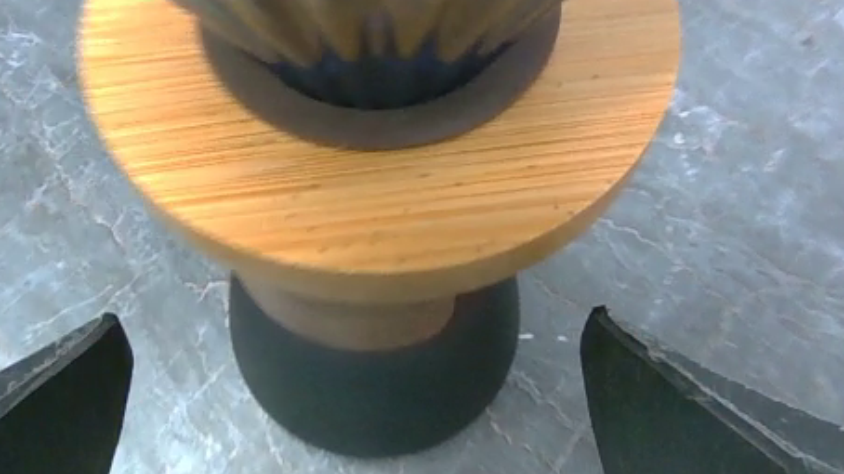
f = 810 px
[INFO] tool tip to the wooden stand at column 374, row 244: 4 cm
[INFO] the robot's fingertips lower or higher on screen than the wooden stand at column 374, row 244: lower
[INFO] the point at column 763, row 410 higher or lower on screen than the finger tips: lower
